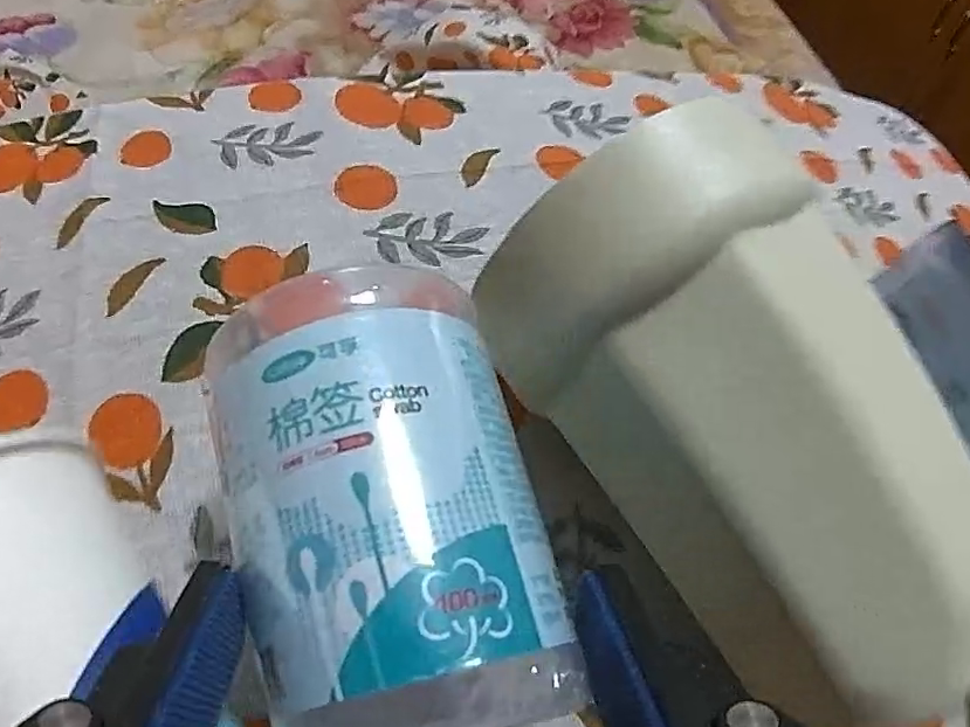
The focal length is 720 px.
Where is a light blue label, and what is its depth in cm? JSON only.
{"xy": [393, 505], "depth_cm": 10.7}
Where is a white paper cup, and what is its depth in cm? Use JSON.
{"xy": [0, 553], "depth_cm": 9.8}
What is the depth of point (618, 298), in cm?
13.0
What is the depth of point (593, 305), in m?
0.133
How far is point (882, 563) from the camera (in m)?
0.111
